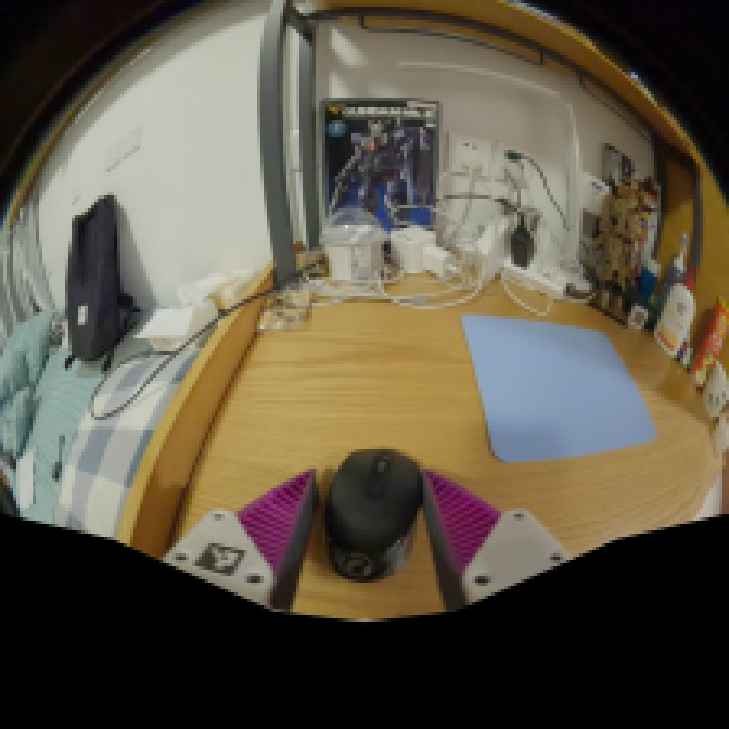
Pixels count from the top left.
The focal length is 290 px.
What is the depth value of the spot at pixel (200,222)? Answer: approx. 53.9 cm
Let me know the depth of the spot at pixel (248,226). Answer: approx. 55.0 cm
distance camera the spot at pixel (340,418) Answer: approx. 24.9 cm
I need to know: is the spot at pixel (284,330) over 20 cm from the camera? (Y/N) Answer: Y
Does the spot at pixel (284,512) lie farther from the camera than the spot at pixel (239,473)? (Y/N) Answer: N
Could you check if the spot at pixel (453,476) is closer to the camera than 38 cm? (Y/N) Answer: Y
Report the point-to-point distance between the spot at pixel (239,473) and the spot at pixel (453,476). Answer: approx. 17.4 cm
